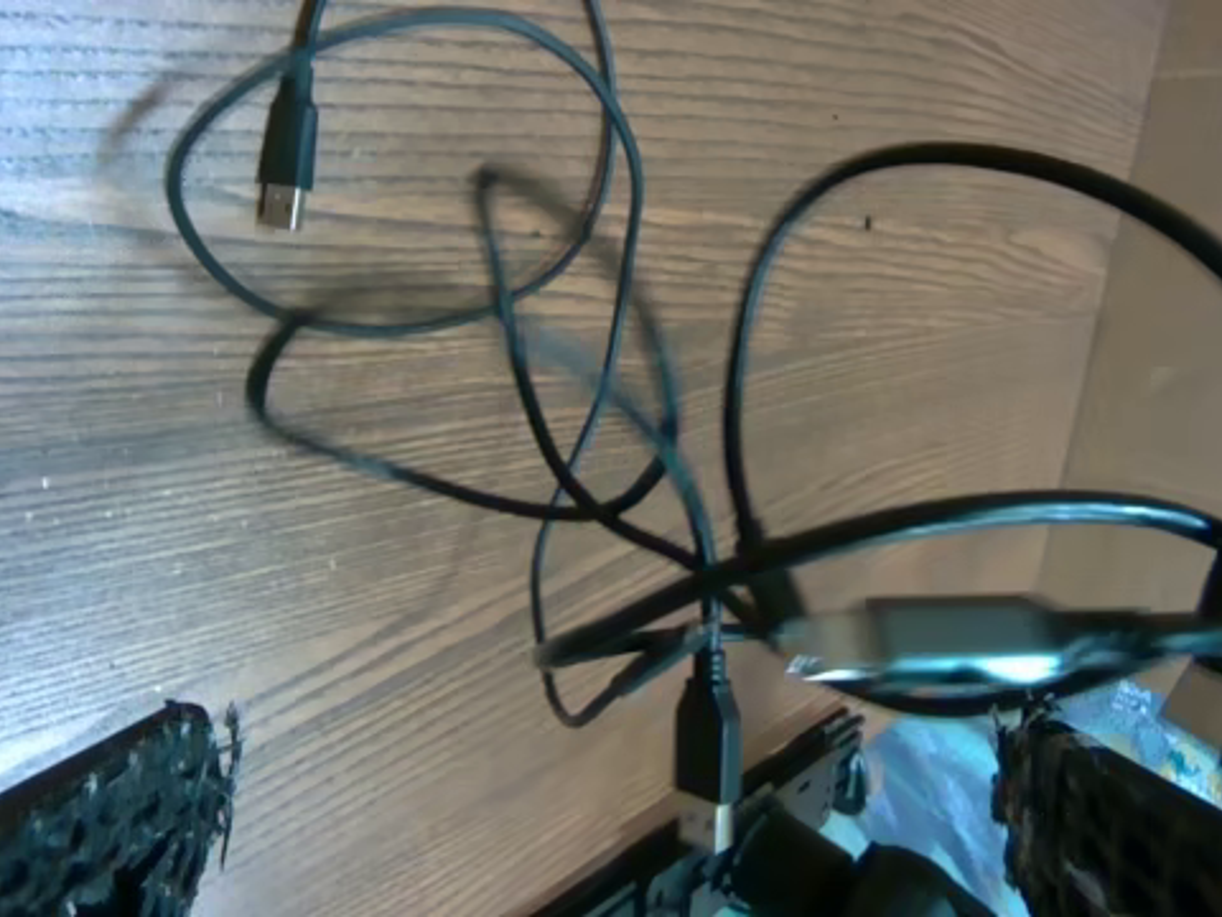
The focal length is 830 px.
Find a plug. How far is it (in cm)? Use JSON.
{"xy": [291, 126], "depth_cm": 25.1}
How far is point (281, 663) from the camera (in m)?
0.304
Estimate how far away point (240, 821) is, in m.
0.309
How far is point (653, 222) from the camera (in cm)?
37.5
